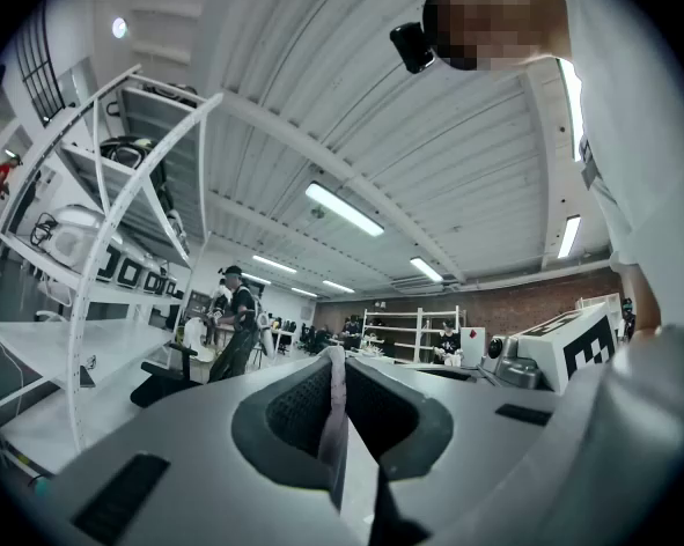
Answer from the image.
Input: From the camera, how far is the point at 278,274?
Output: Around 527.8 cm.
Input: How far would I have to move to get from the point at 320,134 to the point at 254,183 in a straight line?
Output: Around 137.0 cm.
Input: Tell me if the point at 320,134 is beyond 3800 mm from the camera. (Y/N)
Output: N.
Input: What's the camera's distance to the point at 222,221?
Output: Around 349.2 cm.
